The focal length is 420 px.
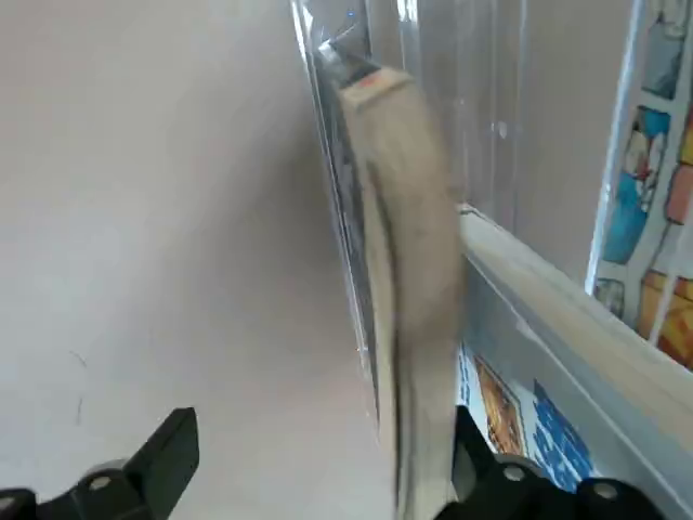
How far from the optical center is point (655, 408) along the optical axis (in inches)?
3.92

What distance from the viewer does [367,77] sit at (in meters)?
0.12

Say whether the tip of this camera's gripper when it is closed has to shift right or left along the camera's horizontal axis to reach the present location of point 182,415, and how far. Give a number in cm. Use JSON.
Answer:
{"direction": "left", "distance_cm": 4.4}

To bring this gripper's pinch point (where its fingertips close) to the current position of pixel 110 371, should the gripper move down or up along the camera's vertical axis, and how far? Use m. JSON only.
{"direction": "down", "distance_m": 0.050}

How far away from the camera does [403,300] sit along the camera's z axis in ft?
0.39

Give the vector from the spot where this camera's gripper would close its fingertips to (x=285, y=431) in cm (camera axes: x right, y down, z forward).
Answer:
(-5.8, 12.7, 29.0)

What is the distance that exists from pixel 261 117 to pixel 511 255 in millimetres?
192

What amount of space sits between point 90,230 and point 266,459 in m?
0.31

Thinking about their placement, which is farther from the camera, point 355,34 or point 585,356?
point 355,34

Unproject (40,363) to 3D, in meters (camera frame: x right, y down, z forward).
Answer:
(-0.292, 0.097, 0.395)

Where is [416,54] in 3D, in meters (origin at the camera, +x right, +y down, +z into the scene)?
(0.043, -0.129, 0.259)

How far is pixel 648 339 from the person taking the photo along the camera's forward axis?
0.422ft

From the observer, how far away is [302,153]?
293 millimetres

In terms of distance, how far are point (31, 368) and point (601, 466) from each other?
1.542ft

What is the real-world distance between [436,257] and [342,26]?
200mm

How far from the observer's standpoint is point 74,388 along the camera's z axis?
41.2cm

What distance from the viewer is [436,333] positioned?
0.12 m

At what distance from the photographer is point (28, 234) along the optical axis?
32.5 centimetres

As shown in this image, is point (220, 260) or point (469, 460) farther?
point (220, 260)

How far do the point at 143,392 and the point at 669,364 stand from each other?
17.00 inches

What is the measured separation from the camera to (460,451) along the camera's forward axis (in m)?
0.12

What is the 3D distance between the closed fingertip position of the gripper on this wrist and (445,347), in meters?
0.06

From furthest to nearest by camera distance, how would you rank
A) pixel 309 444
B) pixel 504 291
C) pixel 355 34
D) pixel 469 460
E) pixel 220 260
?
pixel 309 444, pixel 220 260, pixel 355 34, pixel 504 291, pixel 469 460

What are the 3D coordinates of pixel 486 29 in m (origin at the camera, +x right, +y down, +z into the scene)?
(0.084, -0.140, 0.251)

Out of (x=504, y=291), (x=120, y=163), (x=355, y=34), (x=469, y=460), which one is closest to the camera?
(x=469, y=460)

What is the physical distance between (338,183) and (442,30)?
11.7cm

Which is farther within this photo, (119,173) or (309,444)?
(309,444)
